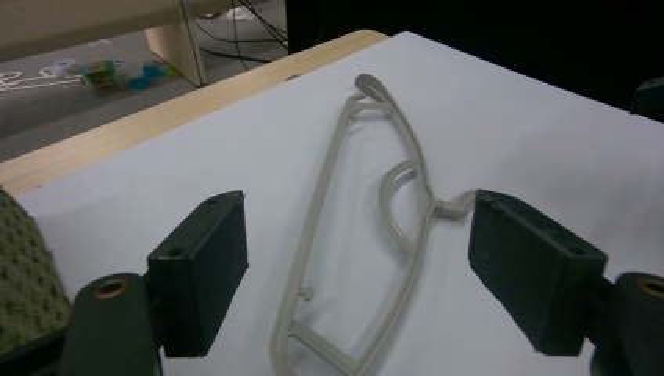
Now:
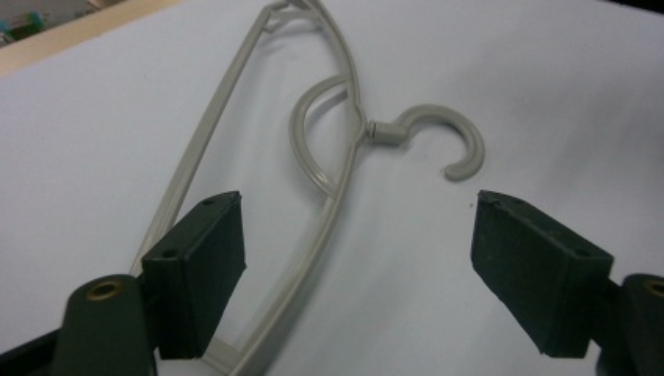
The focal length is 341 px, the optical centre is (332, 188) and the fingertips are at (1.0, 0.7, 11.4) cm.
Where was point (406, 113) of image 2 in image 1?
[464, 194]
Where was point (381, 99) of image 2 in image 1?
[442, 180]
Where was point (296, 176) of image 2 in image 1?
[382, 236]
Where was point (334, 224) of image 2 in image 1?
[416, 276]
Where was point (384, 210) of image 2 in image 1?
[450, 270]
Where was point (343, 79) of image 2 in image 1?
[416, 162]
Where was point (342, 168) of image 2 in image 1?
[418, 233]
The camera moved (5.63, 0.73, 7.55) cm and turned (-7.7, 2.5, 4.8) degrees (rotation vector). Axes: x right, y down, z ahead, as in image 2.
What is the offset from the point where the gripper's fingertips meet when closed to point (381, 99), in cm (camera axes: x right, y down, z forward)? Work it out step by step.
Match in image 1: (442, 180)
Lens distortion: small
Corrected for the turn = (442, 180) rotated by (7.7, -2.5, -4.8) degrees = (424, 126)
Parallax in x = 424 - 381 = 43 px
Pixels from centre = 424 - 332 = 92 px
Depth = (focal length * move right - pixels from centre * move ahead) / parallax = (341 * 5.63 - 92 * 7.55) / 43 = (1919.83 - 694.6) / 43 = 1225.23 / 43 = 28.5 cm
Right of the camera = (x - centre x) * depth / focal length = (381 - 332) * 28.5 / 341 = 4.1 cm
Down from the camera = (y - centre y) * depth / focal length = (99 - 188) * 28.5 / 341 = -7.4 cm
From the fingertips = (right, down, depth) - fingertips = (4.1, -7.4, 28.5) - (1.0, 0.7, 11.4) = (3.1, -8.1, 17.1) cm
Between the fingers? no
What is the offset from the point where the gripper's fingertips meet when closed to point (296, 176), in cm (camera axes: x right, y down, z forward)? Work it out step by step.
Match in image 1: (382, 236)
Lens distortion: small
Corrected for the turn = (382, 236) rotated by (7.7, -2.5, -4.8) degrees = (368, 186)
Parallax in x = 368 - 296 = 72 px
Pixels from centre = 368 - 332 = 36 px
Depth = (focal length * move right - pixels from centre * move ahead) / parallax = (341 * 5.63 - 36 * 7.55) / 72 = (1919.83 - 271.8) / 72 = 1648.03 / 72 = 22.9 cm
Right of the camera = (x - centre x) * depth / focal length = (296 - 332) * 22.9 / 341 = -2.4 cm
Down from the camera = (y - centre y) * depth / focal length = (176 - 188) * 22.9 / 341 = -0.8 cm
From the fingertips = (right, down, depth) - fingertips = (-2.4, -0.8, 22.9) - (1.0, 0.7, 11.4) = (-3.4, -1.5, 11.5) cm
Between the fingers? no
